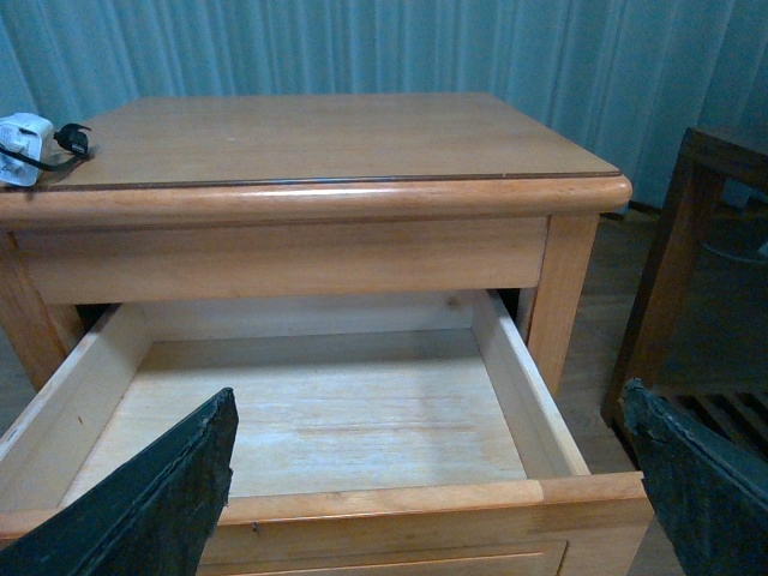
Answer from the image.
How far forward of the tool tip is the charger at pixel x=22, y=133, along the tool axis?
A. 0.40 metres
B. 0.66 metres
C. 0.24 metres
C
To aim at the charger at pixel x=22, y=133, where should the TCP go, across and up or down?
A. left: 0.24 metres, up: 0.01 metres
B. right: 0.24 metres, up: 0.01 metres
A
